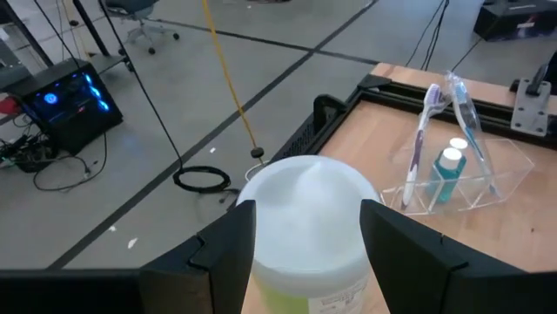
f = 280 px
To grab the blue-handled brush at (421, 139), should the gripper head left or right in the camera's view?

Right

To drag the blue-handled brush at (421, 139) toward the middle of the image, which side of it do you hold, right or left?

Left

